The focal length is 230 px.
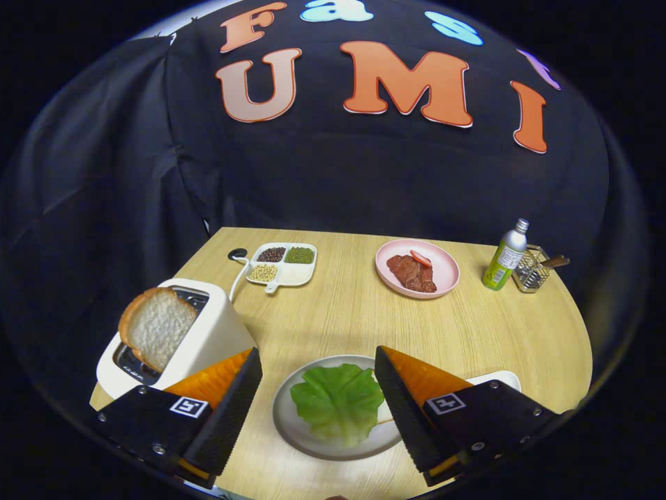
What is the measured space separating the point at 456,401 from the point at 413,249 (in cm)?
55.8

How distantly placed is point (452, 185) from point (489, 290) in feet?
1.215

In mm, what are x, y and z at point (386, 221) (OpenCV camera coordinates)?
(179, -111, 746)

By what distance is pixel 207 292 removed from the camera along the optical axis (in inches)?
9.09

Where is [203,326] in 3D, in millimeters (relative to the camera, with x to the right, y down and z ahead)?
(-127, 86, 187)

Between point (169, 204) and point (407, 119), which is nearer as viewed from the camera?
point (407, 119)

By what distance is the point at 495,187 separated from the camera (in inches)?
21.92

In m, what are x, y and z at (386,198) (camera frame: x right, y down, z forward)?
(0.172, -0.188, 0.694)

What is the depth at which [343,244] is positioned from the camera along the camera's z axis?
639mm

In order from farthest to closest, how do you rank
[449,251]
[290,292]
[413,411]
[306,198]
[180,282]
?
1. [306,198]
2. [449,251]
3. [290,292]
4. [180,282]
5. [413,411]

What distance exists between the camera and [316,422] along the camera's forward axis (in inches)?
8.18

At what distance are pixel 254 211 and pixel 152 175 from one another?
18.40 inches

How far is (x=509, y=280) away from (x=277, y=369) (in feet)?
1.962

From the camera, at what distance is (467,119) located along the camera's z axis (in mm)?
447

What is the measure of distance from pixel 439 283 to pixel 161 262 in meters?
0.984

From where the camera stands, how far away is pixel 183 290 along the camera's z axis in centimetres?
23.4

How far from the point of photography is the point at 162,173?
0.647m

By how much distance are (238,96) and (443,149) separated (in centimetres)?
67.8

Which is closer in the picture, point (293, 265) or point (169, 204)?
point (293, 265)

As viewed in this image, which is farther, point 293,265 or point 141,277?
point 141,277

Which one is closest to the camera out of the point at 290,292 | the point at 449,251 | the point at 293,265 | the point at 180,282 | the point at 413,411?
the point at 413,411

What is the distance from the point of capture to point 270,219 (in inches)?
34.53

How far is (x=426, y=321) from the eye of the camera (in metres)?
0.391
